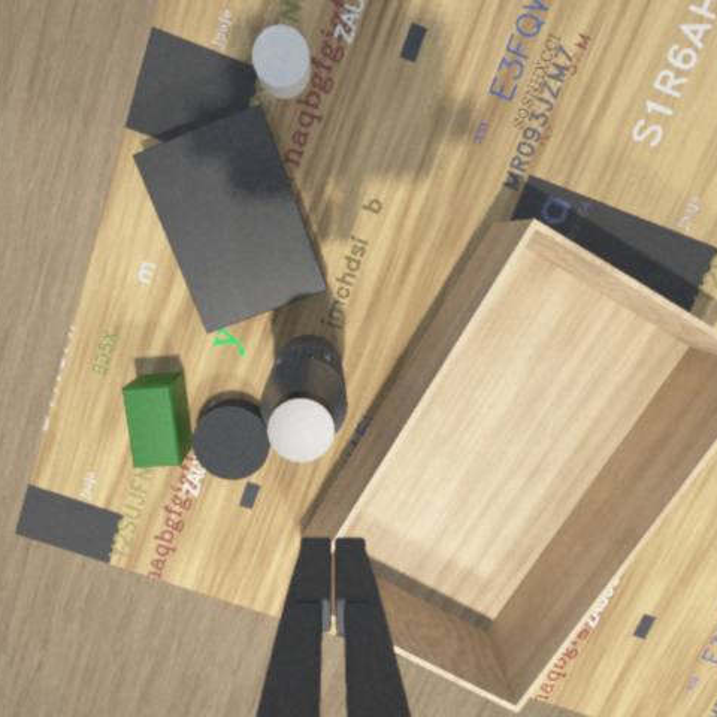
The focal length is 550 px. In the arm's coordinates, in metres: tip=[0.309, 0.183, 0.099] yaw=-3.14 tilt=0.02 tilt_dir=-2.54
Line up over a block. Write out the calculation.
Block: at (157, 418)
Going straight down, the gripper lands at: (330, 434)
Error right in the picture ≈ -0.106 m
Error up in the picture ≈ -0.022 m (measured parallel to the ground, though from here the point appears above the landing spot)
Picture right, in the arm's axes = (cos(yaw), sin(yaw)) = (cos(-3.14), sin(-3.14)) = (-1.000, -0.002)
Picture up, in the arm's axes = (-sin(yaw), cos(yaw)) = (0.002, -1.000)
Move = error right × picture right + error up × picture up = -0.106 × (-1.000, -0.002) + (-0.022) × (0.002, -1.000) = (0.106, 0.022) m
New position = tip + move = (0.309, 0.183) + (0.106, 0.022) = (0.415, 0.205) m
Distance to move = √(0.106² + 0.022²) = 0.108 m
Lined up before the move (within 0.02 m)? 0.108 ≥ 0.02, so no
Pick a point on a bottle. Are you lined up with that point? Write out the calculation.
Bottle: at (305, 398)
Going straight down, the gripper lands at: (330, 434)
Error right in the picture ≈ -0.011 m
Error up in the picture ≈ 0.016 m
Picture right, in the arm's axes = (cos(yaw), sin(yaw)) = (cos(-3.14), sin(-3.14)) = (-1.000, -0.002)
Picture up, in the arm's axes = (-sin(yaw), cos(yaw)) = (0.002, -1.000)
Move = error right × picture right + error up × picture up = -0.011 × (-1.000, -0.002) + 0.016 × (0.002, -1.000) = (0.011, -0.016) m
New position = tip + move = (0.309, 0.183) + (0.011, -0.016) = (0.320, 0.167) m
Distance to move = √(0.011² + (-0.016)²) = 0.019 m
Lined up (within 0.02 m)? 0.019 < 0.02, so yes
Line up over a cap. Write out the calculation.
Cap: at (232, 439)
Going straight down, the gripper lands at: (330, 434)
Error right in the picture ≈ -0.063 m
Error up in the picture ≈ -0.043 m
Picture right, in the arm's axes = (cos(yaw), sin(yaw)) = (cos(-3.14), sin(-3.14)) = (-1.000, -0.002)
Picture up, in the arm's axes = (-sin(yaw), cos(yaw)) = (0.002, -1.000)
Move = error right × picture right + error up × picture up = -0.063 × (-1.000, -0.002) + (-0.043) × (0.002, -1.000) = (0.063, 0.043) m
New position = tip + move = (0.309, 0.183) + (0.063, 0.043) = (0.372, 0.226) m
Distance to move = √(0.063² + 0.043²) = 0.076 m
Lined up before the move (within 0.02 m)? 0.076 ≥ 0.02, so no
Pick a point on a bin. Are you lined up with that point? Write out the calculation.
Bin: at (531, 456)
Going straight down, the gripper lands at: (330, 434)
Error right in the picture ≈ 0.140 m
Error up in the picture ≈ -0.061 m
Picture right, in the arm's axes = (cos(yaw), sin(yaw)) = (cos(-3.14), sin(-3.14)) = (-1.000, -0.002)
Picture up, in the arm's axes = (-sin(yaw), cos(yaw)) = (0.002, -1.000)
Move = error right × picture right + error up × picture up = 0.140 × (-1.000, -0.002) + (-0.061) × (0.002, -1.000) = (-0.140, 0.061) m
New position = tip + move = (0.309, 0.183) + (-0.140, 0.061) = (0.169, 0.244) m
Distance to move = √((-0.140)² + 0.061²) = 0.153 m
Lined up (within 0.02 m)? 0.153 ≥ 0.02, so no
